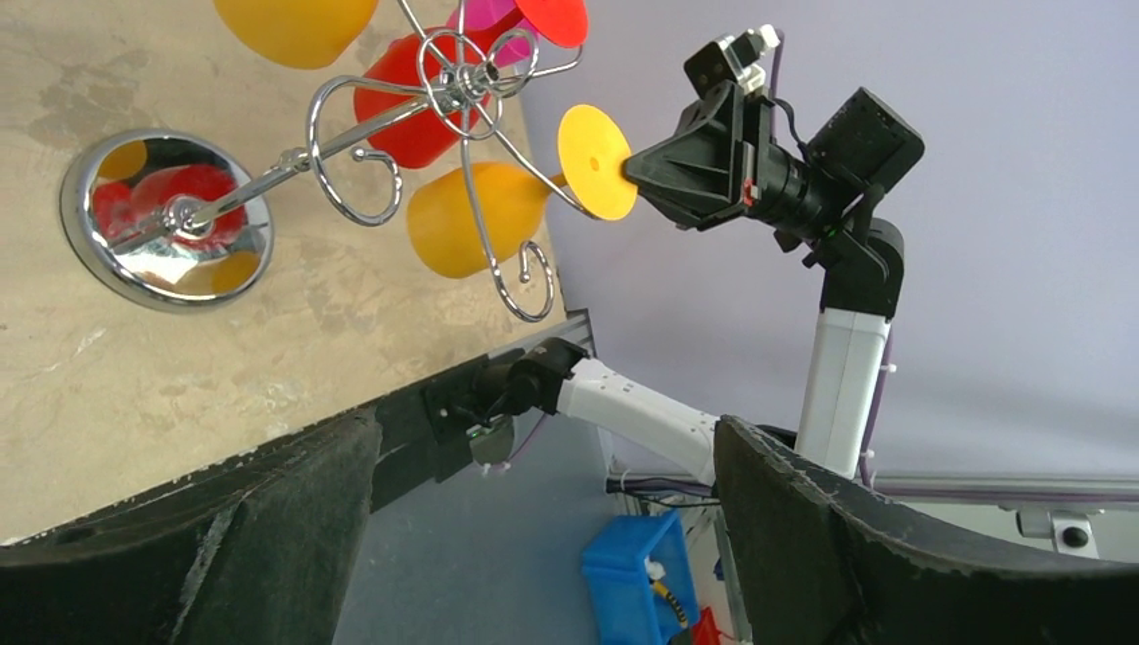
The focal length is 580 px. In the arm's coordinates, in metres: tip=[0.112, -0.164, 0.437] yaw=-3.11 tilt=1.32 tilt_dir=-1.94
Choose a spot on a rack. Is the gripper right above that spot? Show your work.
Rack: pixel (179, 274)
Where the gripper would land: (18, 454)
Offset right in the picture ≈ 0.061 m
Offset up in the picture ≈ 0.139 m
Picture right, in the arm's axes = (cos(yaw), sin(yaw)) = (cos(-3.11), sin(-3.11)) = (-1.000, -0.032)
Picture up, in the arm's axes = (-sin(yaw), cos(yaw)) = (0.032, -1.000)
Move = offset right × picture right + offset up × picture up = 0.061 × (-1.000, -0.032) + 0.139 × (0.032, -1.000) = (-0.057, -0.141) m
New position = tip + move = (0.112, -0.164) + (-0.057, -0.141) = (0.055, -0.305) m
Distance to move = √((-0.057)² + (-0.141)²) = 0.152 m
Lined up (within 0.02 m)? 0.152 ≥ 0.02, so no
